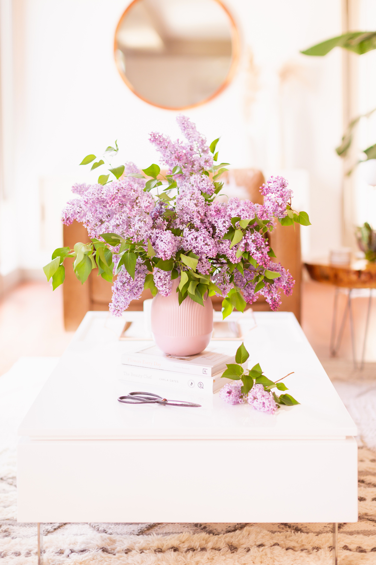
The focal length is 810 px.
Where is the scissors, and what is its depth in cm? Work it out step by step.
Location: (153, 400)
Edge pixels: (119, 396), (200, 405)
Size in pixels = √((200 - 119)² + (405 - 396)²) = 81 px
Real size ≈ 18.6 cm
Distance from the camera = focal length · real size / size in pixels = 810 · 18.6 / 81 = 186.0 cm
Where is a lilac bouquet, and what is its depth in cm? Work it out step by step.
Location: (179, 229)
Edge pixels: (64, 217), (307, 224)
Size in pixels = √((307 - 64)² + (224 - 217)²) = 243 px
Real size ≈ 55.2 cm
Distance from the camera = focal length · real size / size in pixels = 810 · 55.2 / 243 = 184.0 cm
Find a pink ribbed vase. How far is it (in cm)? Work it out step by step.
Location: (181, 324)
Edge pixels: (156, 294), (203, 349)
Size in pixels = √((203 - 156)² + (349 - 294)²) = 72 px
Real size ≈ 17.5 cm
Distance from the camera = focal length · real size / size in pixels = 810 · 17.5 / 72 = 196.9 cm
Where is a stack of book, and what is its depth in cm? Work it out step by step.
Location: (176, 369)
Edge pixels: (122, 366), (229, 379)
Size in pixels = √((229 - 122)² + (379 - 366)²) = 108 px
Real size ≈ 25.5 cm
Distance from the camera = focal length · real size / size in pixels = 810 · 25.5 / 108 = 191.2 cm
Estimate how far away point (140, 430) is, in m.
1.704
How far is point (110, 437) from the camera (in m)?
1.712
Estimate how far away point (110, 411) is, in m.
1.785
